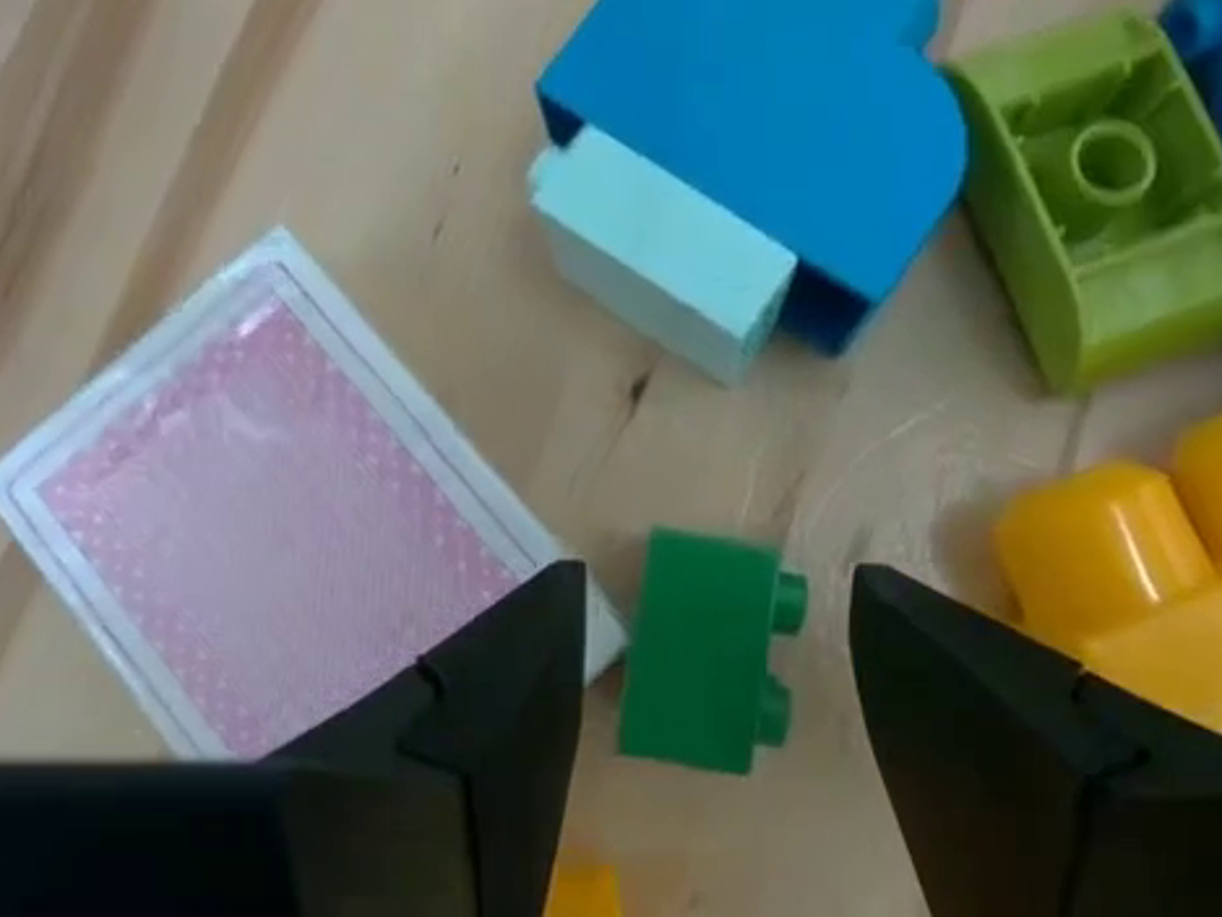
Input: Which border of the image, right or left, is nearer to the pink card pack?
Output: left
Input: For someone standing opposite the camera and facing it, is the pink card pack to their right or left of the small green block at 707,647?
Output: right
